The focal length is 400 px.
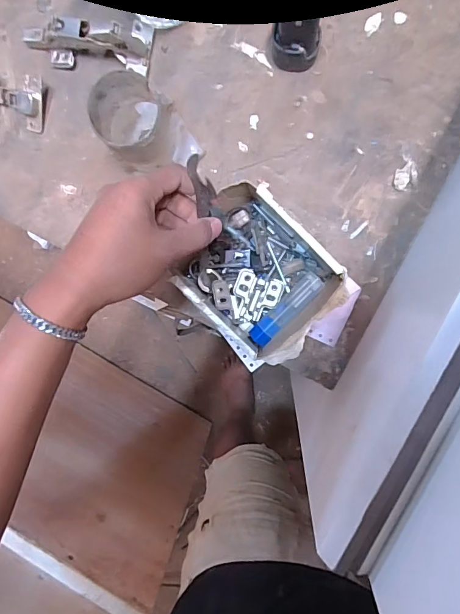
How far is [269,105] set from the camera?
1.506ft

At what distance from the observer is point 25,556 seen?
0.477 meters

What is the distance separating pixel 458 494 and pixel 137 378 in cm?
119.2

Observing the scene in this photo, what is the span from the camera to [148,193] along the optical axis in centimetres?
29.5

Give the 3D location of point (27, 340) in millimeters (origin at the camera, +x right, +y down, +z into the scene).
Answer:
(-133, 22, 264)

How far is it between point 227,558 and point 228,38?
58.4 cm

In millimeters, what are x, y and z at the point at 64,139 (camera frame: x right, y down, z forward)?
(-200, -203, 485)

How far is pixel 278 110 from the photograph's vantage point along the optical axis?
0.458 metres

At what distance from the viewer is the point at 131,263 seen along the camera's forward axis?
0.951 ft

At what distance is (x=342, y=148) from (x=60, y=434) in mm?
645

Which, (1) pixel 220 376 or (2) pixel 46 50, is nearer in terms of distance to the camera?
(2) pixel 46 50

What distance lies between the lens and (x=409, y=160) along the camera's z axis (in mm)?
448

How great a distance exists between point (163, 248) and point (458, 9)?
1.430ft

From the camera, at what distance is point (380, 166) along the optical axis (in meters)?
0.454

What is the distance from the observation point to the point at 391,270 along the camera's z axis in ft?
1.488

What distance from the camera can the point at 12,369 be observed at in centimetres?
25.8

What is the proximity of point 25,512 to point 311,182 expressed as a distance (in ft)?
1.770

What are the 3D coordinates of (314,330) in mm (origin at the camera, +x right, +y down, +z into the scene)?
(98, 27, 463)

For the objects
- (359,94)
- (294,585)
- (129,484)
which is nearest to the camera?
(294,585)

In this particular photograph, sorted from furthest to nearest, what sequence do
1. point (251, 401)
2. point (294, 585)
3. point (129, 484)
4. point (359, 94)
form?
point (251, 401), point (129, 484), point (359, 94), point (294, 585)

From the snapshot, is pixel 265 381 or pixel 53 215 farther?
pixel 265 381

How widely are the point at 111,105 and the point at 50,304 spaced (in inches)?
9.83

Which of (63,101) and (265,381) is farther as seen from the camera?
(265,381)
